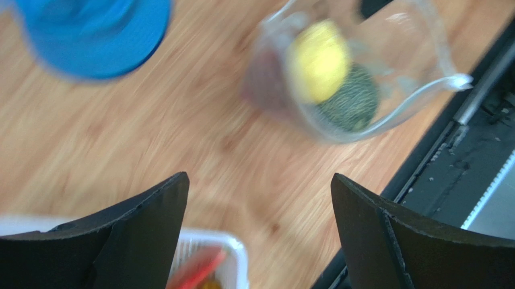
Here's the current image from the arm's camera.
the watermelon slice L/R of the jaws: left
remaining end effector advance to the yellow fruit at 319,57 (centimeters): 19.0
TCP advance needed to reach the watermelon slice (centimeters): 5.0
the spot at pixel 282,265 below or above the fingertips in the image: below
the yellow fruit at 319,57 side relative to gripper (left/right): right
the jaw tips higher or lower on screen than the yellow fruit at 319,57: lower
